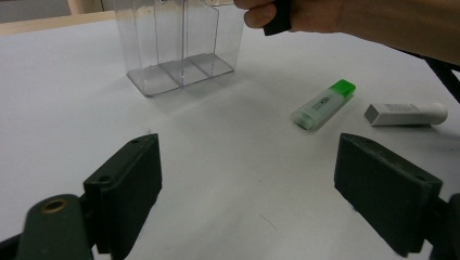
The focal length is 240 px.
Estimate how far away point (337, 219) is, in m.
0.176
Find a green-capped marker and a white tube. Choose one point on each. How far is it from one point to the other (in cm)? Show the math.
Green-capped marker: pixel (324, 103), depth ≈ 26.2 cm
White tube: pixel (407, 114), depth ≈ 25.8 cm
Difference in the image plane ≈ 9.1 cm
Depth difference = 26.2 − 25.8 = 0.4 cm
Distance = √(difference in the image plane² + depth difference²) = √(9.1² + 0.4²) = 9.1 cm
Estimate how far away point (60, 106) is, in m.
0.220
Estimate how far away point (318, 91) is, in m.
0.308
